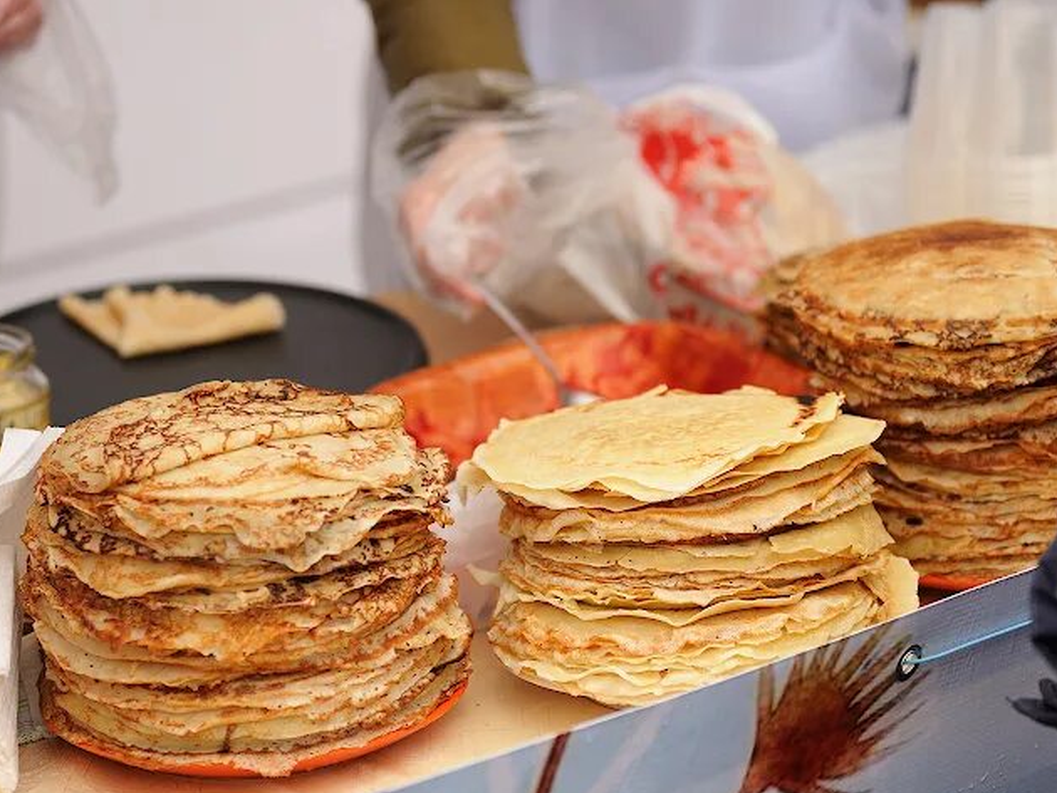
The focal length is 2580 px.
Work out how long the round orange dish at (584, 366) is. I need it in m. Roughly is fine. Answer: 0.3 m
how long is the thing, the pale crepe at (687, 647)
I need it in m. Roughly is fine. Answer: 0.2 m
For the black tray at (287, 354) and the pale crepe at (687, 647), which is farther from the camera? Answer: the black tray
